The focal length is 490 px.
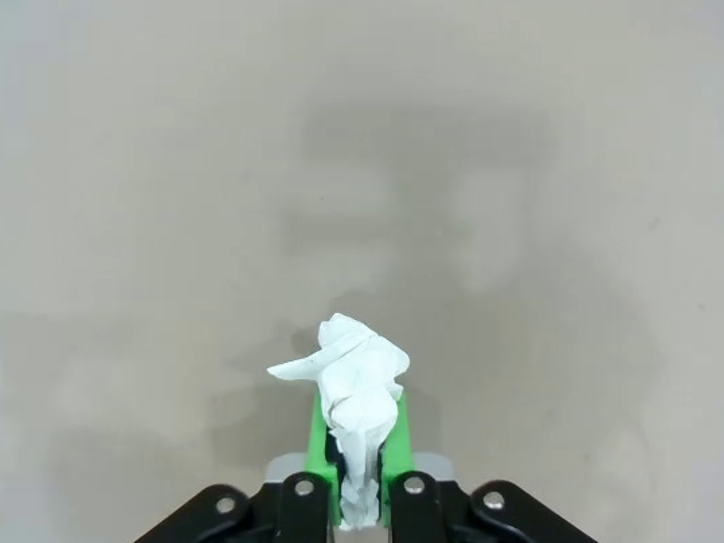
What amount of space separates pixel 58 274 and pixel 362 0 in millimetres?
150

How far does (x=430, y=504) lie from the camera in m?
0.091

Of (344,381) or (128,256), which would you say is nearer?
(344,381)

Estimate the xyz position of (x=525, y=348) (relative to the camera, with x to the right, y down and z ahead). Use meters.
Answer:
(0.054, 0.025, 0.154)

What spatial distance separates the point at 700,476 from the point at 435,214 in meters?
0.153

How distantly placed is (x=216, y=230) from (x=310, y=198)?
3.4 centimetres

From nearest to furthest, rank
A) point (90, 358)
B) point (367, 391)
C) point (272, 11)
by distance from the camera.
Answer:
point (367, 391) → point (272, 11) → point (90, 358)

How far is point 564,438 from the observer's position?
0.512 ft

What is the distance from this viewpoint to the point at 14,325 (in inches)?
6.74

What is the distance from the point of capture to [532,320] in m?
0.152

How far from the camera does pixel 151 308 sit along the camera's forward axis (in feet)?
0.536

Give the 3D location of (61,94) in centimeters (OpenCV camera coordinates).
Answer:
(-11.8, -7.0, 15.7)

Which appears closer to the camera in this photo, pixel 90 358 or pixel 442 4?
pixel 442 4

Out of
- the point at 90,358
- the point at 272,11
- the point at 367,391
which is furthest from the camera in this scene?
the point at 90,358

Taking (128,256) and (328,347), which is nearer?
(328,347)

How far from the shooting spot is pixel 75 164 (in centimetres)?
16.0

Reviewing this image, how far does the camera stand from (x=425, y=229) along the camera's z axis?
0.152 metres

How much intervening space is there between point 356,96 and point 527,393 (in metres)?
0.113

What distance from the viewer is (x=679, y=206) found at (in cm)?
14.3

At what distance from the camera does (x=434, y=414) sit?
0.521 ft

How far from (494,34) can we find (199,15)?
10.1 centimetres

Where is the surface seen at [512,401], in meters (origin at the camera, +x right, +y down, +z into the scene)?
(0.051, 0.044, 0.156)

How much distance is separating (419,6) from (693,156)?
0.352ft
